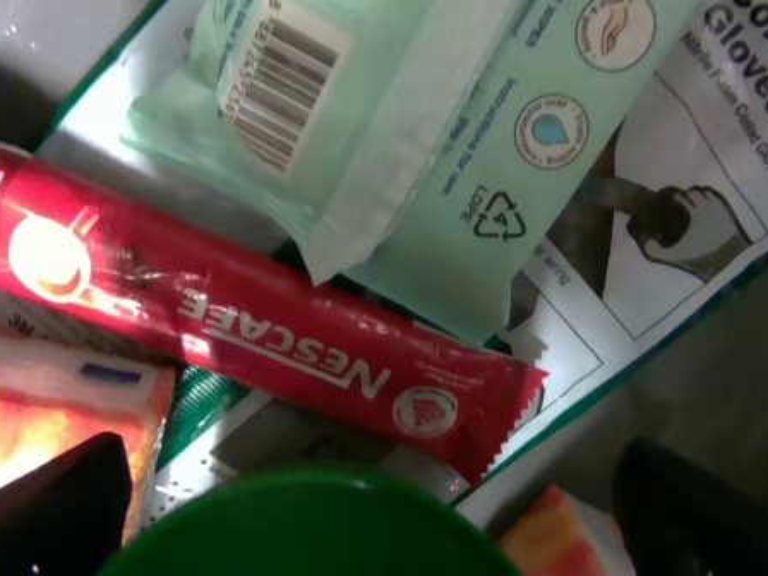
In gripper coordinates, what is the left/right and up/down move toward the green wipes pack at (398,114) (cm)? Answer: right: 0.6 cm and up: 5.3 cm
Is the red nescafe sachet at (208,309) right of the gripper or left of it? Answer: left
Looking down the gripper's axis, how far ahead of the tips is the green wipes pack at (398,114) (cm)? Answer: 3.2 cm
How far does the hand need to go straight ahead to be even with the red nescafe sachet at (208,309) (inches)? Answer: 1.1 in
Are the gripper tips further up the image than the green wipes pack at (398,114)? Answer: no
